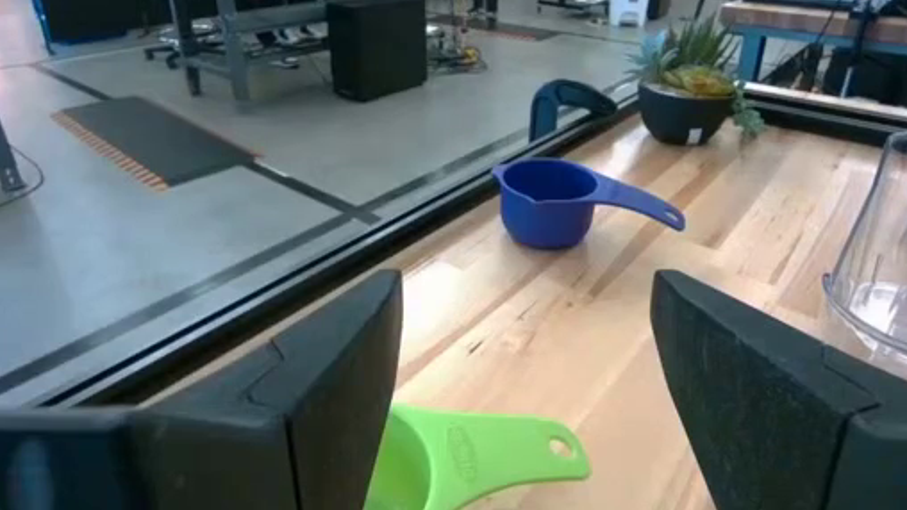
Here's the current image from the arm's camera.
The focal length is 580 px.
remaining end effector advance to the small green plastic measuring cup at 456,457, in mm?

Roughly 71 mm

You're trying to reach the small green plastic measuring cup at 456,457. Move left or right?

Left

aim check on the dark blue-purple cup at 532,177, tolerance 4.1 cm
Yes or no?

No

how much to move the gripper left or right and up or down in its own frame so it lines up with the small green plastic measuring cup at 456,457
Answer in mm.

20 mm to the left, then 108 mm down

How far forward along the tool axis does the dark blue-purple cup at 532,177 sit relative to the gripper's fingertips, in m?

Roughly 0.349 m

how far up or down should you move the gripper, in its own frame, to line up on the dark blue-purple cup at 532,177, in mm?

89 mm down

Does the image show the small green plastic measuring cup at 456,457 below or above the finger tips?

Below

